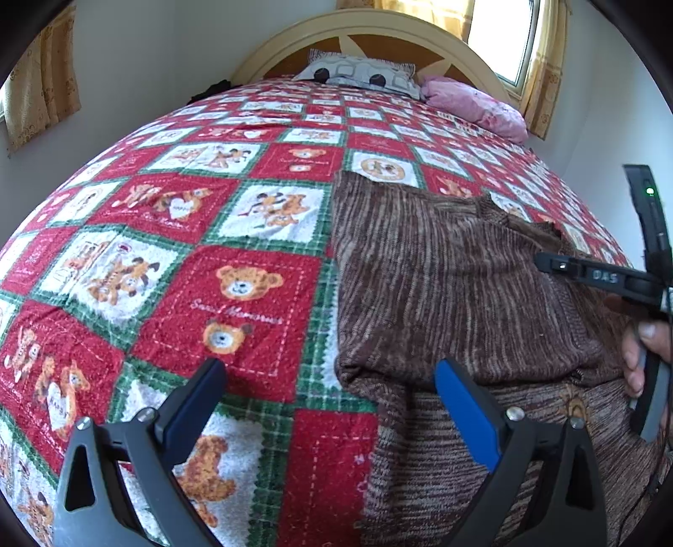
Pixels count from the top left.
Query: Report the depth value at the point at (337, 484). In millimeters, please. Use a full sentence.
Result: The point at (337, 484) is at a depth of 83 mm.
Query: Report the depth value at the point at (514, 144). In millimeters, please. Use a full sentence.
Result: The point at (514, 144) is at a depth of 807 mm.
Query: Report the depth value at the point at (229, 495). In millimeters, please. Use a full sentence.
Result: The point at (229, 495) is at a depth of 72 mm.
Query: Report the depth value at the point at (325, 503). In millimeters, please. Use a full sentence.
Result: The point at (325, 503) is at a depth of 76 mm.
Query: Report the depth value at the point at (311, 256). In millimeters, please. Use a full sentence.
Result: The point at (311, 256) is at a depth of 167 mm.
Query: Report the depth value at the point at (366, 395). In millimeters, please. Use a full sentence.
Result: The point at (366, 395) is at a depth of 103 mm.
